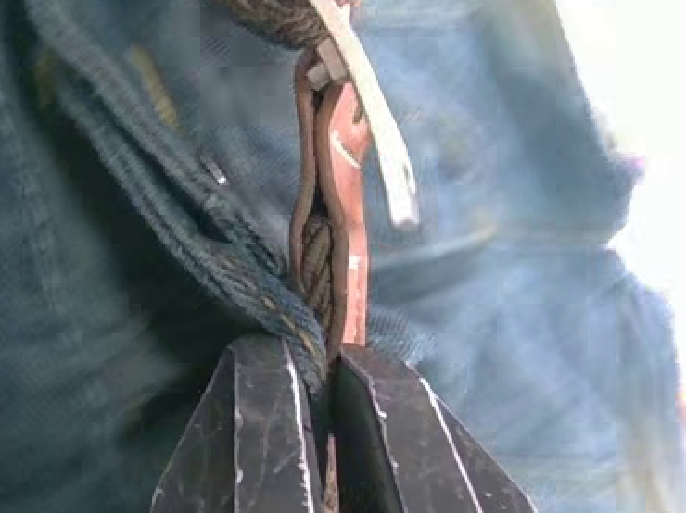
Q1. Looking at this photo, what's the depth of the spot at pixel (x=664, y=328)?
1. 19.0 cm
2. 10.1 cm
3. 67.5 cm
4. 35.8 cm
A1. 4. 35.8 cm

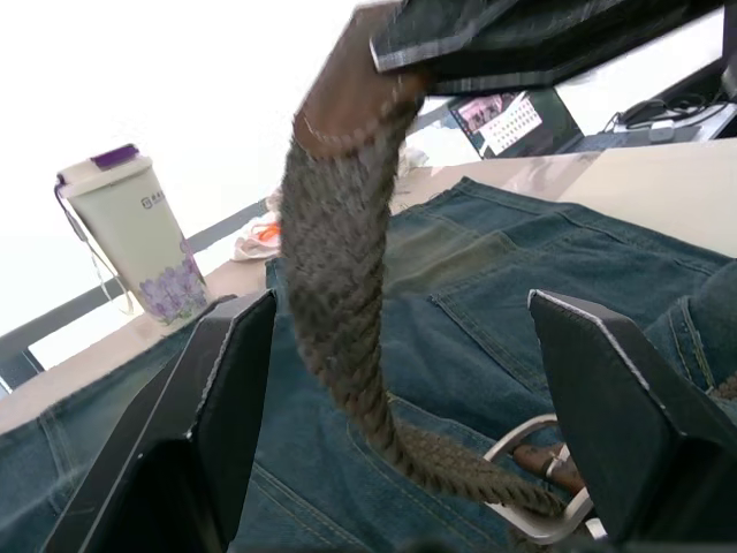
Q2. Looking at this photo, what's the depth of the spot at pixel (x=325, y=219)?
1. 5.9 cm
2. 10.3 cm
3. 3.3 cm
4. 18.0 cm
A2. 2. 10.3 cm

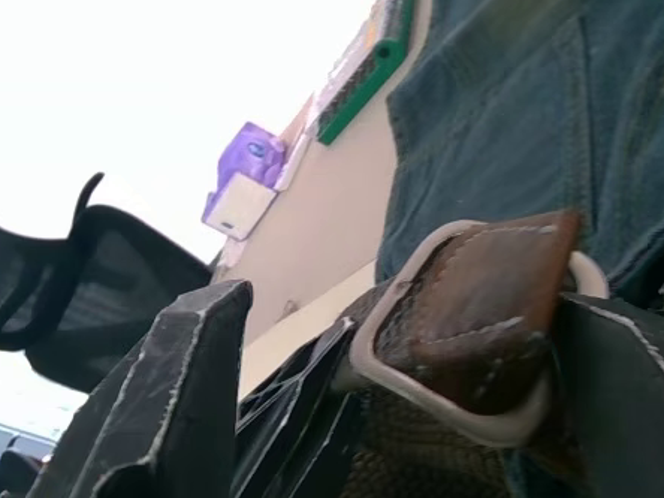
Q3. Looking at this photo, what's the depth of the spot at pixel (x=473, y=322)?
1. 9.8 cm
2. 4.7 cm
A3. 1. 9.8 cm

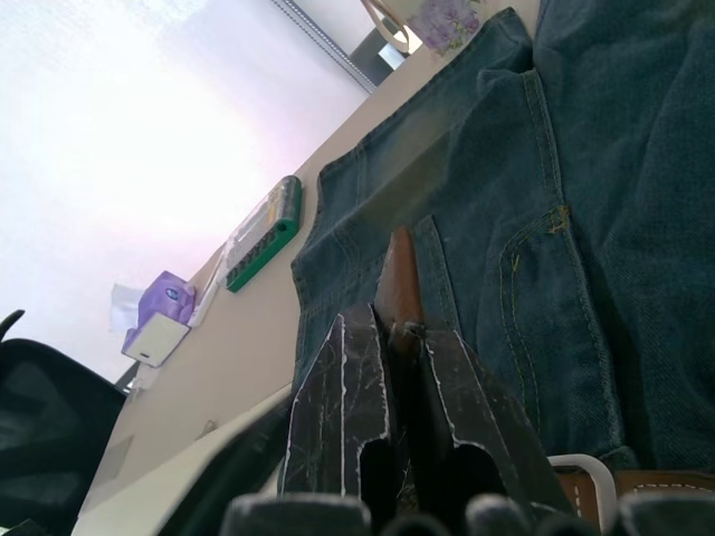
Q4. Looking at this photo, what's the depth of the denim shorts near (x=581, y=223)?
1. 202.5 cm
2. 20.8 cm
3. 94.8 cm
4. 44.4 cm
A4. 2. 20.8 cm

